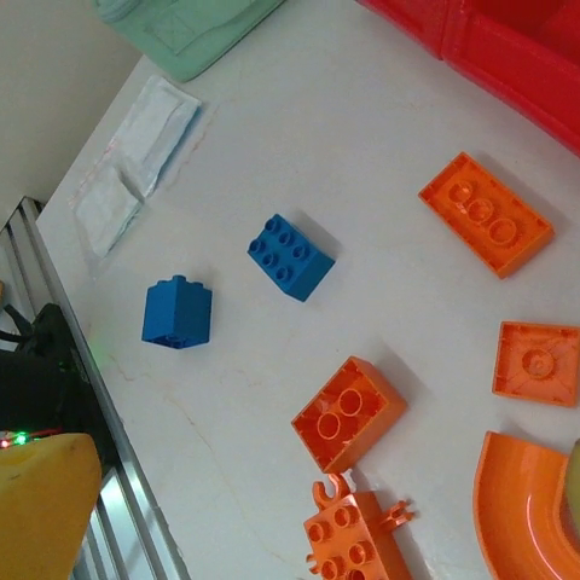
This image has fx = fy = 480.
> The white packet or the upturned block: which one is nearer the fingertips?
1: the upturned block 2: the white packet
1
